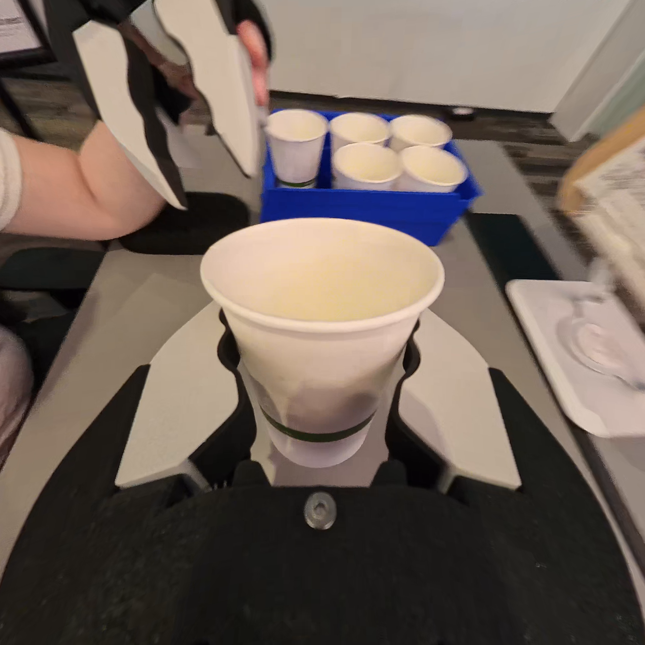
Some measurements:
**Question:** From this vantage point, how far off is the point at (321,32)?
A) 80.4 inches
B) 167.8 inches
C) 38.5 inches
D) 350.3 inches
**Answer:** A

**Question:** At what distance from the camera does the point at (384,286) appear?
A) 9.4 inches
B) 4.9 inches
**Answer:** B

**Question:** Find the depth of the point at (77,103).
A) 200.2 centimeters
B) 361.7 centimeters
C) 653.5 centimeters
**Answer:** A

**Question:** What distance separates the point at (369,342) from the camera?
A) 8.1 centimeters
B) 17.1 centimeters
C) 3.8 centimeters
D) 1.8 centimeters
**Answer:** A

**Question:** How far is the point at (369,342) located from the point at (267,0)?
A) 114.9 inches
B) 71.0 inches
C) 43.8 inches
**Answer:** A

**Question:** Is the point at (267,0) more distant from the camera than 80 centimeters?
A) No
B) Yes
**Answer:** B

